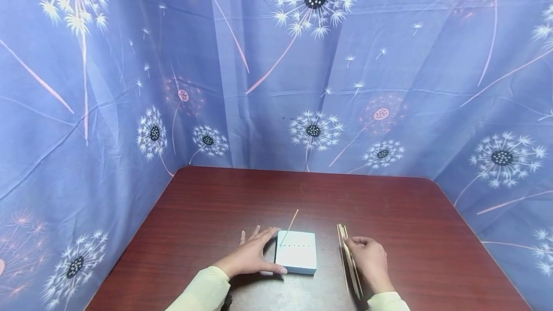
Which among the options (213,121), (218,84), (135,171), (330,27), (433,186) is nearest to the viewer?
(330,27)

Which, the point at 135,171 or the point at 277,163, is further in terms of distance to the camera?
the point at 277,163

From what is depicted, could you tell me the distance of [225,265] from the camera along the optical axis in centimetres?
43.0

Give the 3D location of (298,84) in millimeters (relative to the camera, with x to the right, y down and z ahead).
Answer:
(68, -217, 568)

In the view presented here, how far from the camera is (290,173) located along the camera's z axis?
32.36 inches

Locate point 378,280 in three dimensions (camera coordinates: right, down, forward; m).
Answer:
(0.206, 0.272, 0.402)

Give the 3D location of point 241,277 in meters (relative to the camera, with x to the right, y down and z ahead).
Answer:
(-0.081, 0.343, 0.517)

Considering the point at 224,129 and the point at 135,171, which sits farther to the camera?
the point at 224,129

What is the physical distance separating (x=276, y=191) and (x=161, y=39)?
1.975 feet

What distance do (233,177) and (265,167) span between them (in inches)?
5.05

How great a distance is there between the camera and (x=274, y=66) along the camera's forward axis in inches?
21.19

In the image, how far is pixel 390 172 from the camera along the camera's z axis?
0.81 meters

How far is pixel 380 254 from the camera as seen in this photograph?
1.484 ft

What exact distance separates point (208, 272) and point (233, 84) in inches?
20.04

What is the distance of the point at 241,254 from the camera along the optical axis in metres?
0.45

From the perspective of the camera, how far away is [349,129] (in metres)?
0.65

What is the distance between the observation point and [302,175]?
32.31 inches

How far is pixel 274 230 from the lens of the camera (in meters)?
0.55

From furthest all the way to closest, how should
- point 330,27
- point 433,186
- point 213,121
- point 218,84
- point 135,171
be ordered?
point 433,186 → point 213,121 → point 218,84 → point 135,171 → point 330,27

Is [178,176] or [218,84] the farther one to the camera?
[178,176]

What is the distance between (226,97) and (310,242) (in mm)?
503

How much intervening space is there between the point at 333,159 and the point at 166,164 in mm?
593

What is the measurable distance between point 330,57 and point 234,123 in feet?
1.14
